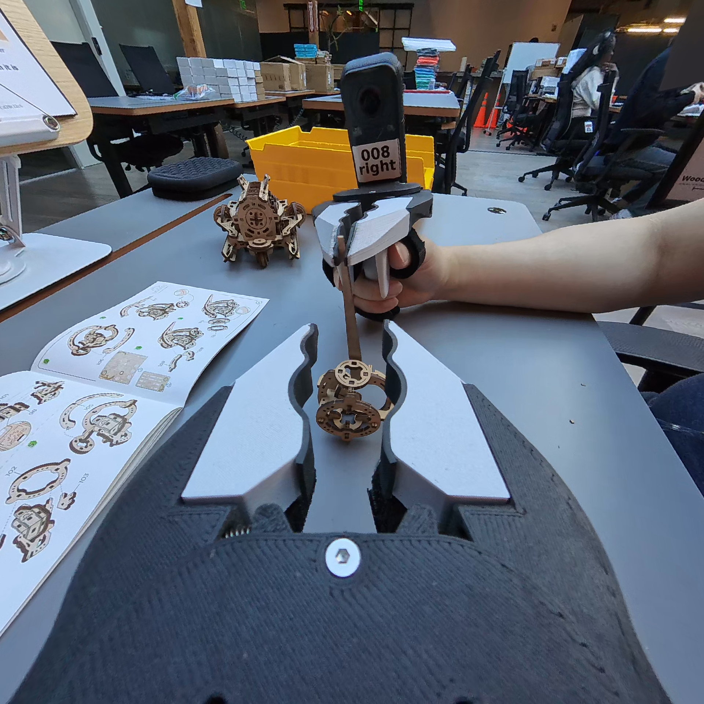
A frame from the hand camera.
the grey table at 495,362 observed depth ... 26.7 centimetres
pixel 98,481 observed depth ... 17.3 centimetres
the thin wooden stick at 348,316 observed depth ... 16.6 centimetres
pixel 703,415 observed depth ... 25.2 centimetres
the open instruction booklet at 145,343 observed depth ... 25.6 centimetres
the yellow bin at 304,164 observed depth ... 46.2 centimetres
